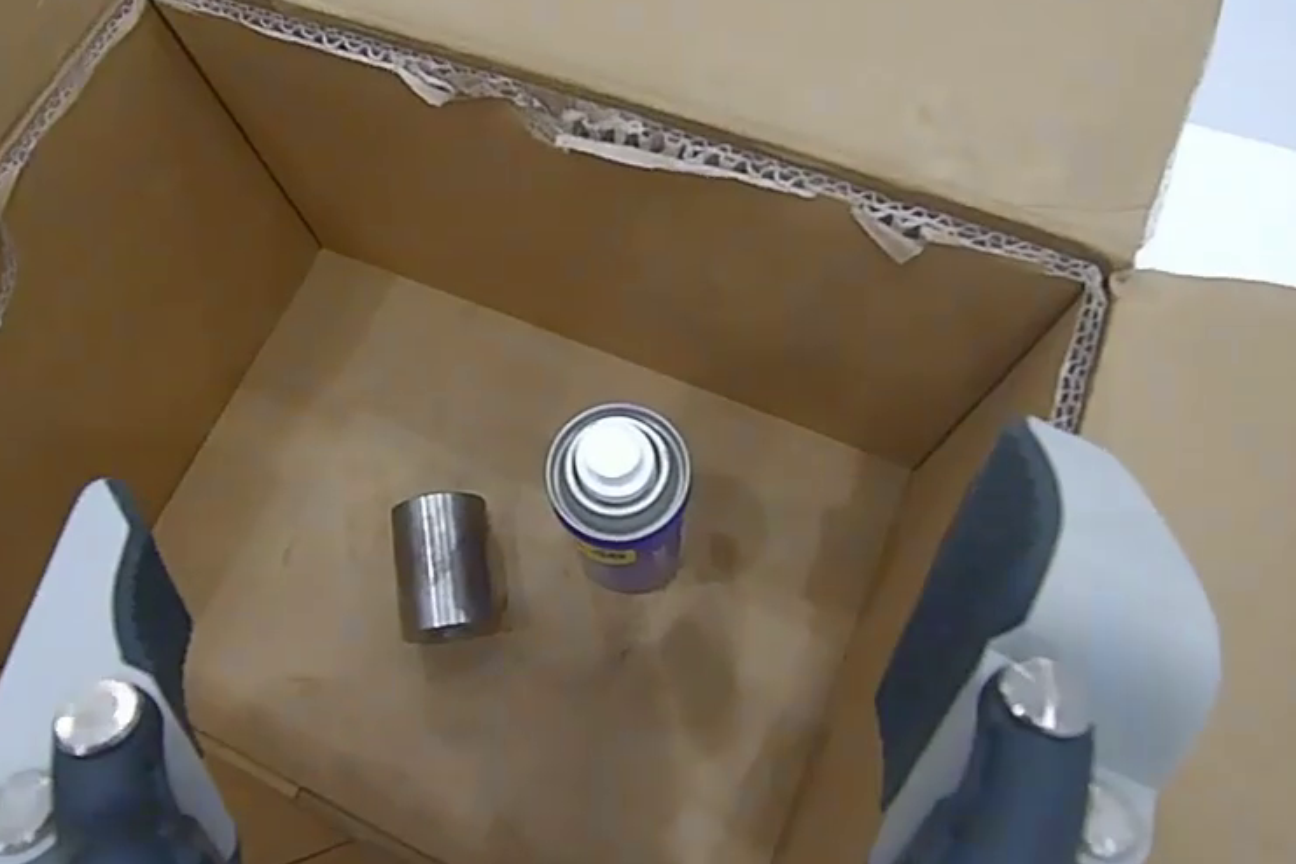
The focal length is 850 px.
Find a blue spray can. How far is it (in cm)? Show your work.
Location: (618, 511)
Opposite edges: (548, 499), (689, 499)
Size in pixels = 689 - 548 = 141 px
True size ≈ 4.1 cm
Distance = focal length * true size / size in pixels = 850 * 4.1 / 141 = 24.7 cm
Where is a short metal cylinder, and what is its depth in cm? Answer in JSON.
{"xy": [445, 565], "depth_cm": 31.1}
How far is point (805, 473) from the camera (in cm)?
34.6
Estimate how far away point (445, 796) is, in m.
0.323
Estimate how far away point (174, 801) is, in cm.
8.1
